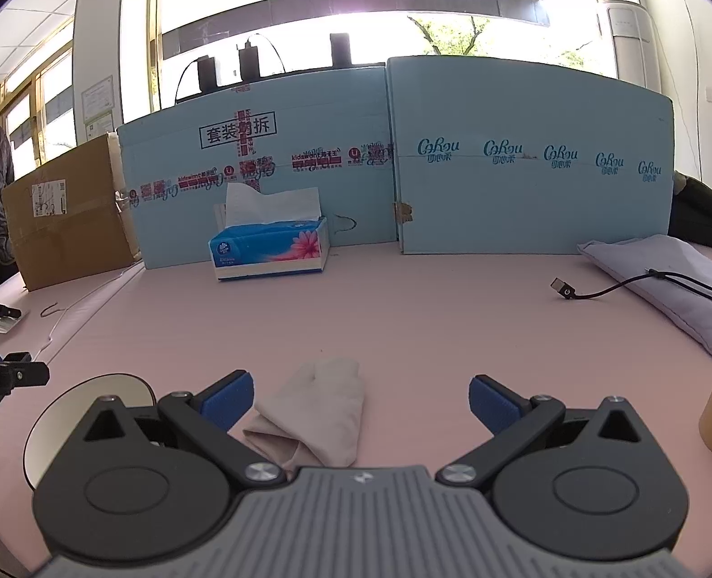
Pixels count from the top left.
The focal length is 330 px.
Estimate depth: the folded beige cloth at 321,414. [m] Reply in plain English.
Maybe 0.195 m.
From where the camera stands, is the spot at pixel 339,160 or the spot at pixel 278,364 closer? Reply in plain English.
Should be the spot at pixel 278,364.
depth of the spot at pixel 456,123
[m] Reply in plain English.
It's about 0.378 m away.
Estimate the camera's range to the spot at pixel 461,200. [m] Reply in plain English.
Close to 0.423 m.
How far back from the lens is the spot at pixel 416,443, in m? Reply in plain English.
The camera is 0.189 m from the spot at pixel 416,443.
